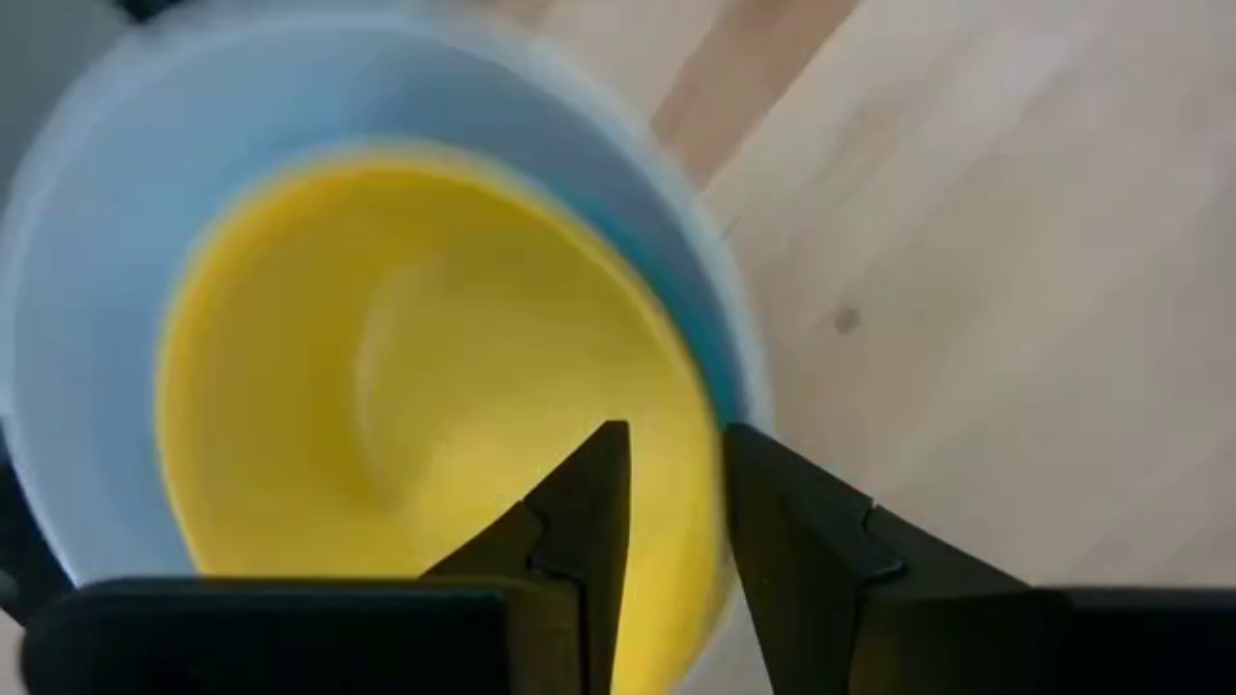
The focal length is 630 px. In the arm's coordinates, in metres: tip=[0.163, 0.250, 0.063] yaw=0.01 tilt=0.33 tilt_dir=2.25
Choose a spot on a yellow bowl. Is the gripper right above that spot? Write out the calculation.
Yellow bowl: at (418, 387)
Going straight down, the gripper lands at: (709, 404)
Error right in the picture ≈ -0.082 m
Error up in the picture ≈ 0.004 m
Picture right, in the arm's axes = (cos(yaw), sin(yaw)) = (cos(0.01), sin(0.01)) = (1.000, 0.010)
Picture up, in the arm's axes = (-sin(yaw), cos(yaw)) = (-0.010, 1.000)
Move = error right × picture right + error up × picture up = -0.082 × (1.000, 0.010) + 0.004 × (-0.010, 1.000) = (-0.082, 0.003) m
New position = tip + move = (0.163, 0.250) + (-0.082, 0.003) = (0.081, 0.253) m
Length of the move = √((-0.082)² + 0.003²) = 0.082 m
Lined up (within 0.02 m)? 0.082 ≥ 0.02, so no
